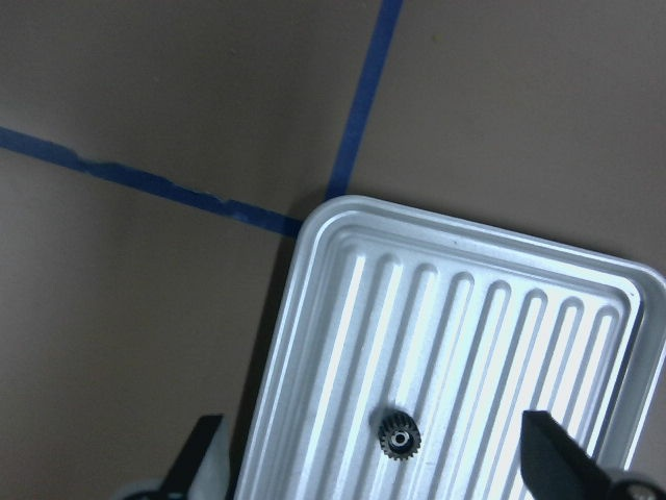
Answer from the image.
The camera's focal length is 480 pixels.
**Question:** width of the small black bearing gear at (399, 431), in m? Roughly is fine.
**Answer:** 0.02 m

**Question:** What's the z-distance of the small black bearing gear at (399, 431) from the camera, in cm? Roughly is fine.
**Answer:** 24 cm

